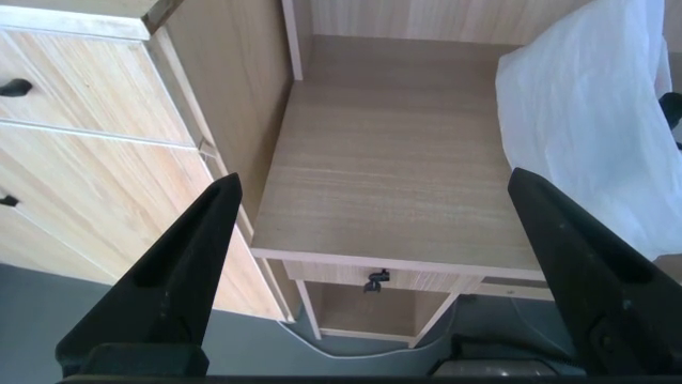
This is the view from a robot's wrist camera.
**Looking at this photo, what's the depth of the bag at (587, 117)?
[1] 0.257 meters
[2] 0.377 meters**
2

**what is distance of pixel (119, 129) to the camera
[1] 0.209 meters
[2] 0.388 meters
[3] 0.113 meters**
2

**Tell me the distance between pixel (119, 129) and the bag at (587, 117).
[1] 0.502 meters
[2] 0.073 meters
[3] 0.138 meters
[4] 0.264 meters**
1

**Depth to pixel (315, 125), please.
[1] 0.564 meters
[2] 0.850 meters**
1

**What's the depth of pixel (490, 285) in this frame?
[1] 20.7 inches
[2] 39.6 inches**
1

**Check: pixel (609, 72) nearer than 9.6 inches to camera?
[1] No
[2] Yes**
1

